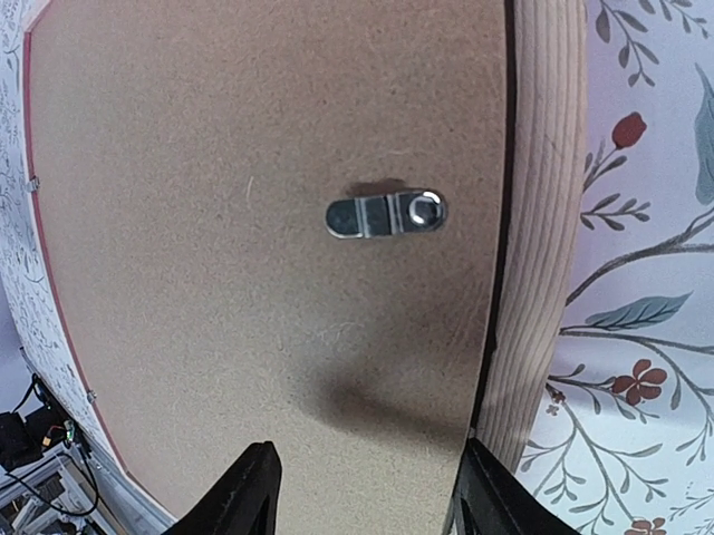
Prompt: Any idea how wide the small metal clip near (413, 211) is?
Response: 1.0 centimetres

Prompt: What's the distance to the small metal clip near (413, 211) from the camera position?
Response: 9.3 centimetres

